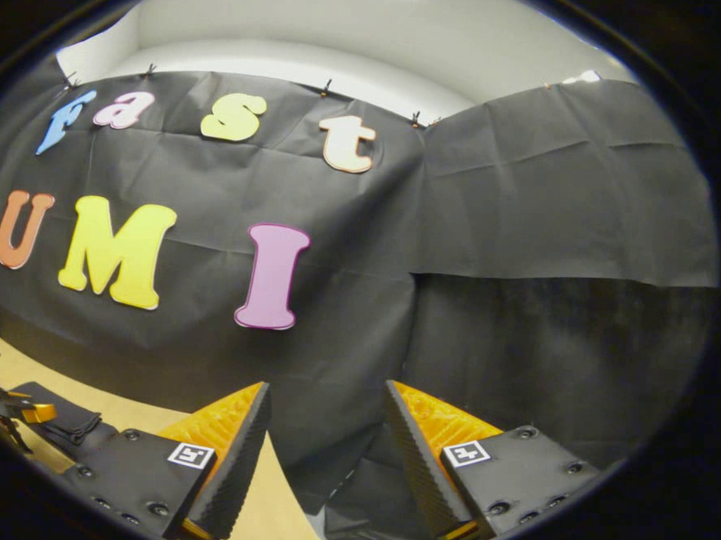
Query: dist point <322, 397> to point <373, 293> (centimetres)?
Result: 40.5 centimetres
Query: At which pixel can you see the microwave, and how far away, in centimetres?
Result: I'd need a view that shows the microwave, and this one doesn't.
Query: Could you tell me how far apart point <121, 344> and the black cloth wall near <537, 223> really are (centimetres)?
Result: 114.6 centimetres
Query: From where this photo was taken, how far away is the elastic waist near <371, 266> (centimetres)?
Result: The camera can't see the elastic waist from here.
